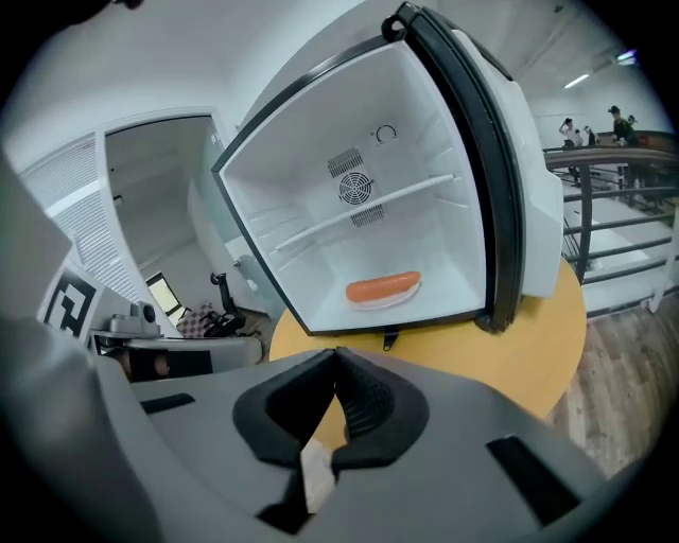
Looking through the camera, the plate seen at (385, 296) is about 14 inches away.
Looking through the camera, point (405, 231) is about 16 inches away.
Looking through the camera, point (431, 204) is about 14 inches away.
